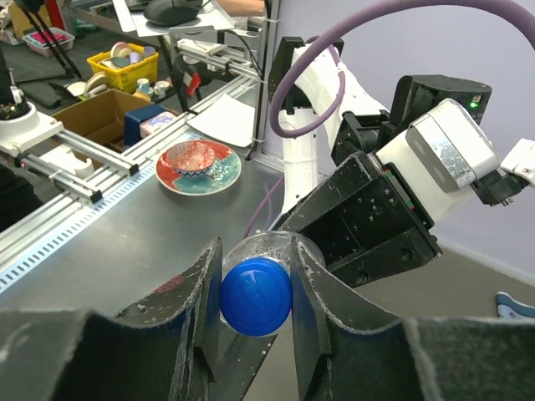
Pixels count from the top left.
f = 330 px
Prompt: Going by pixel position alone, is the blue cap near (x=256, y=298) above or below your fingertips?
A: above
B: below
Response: B

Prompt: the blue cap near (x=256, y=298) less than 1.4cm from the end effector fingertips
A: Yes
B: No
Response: B

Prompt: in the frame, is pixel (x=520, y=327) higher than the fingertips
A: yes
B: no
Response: B

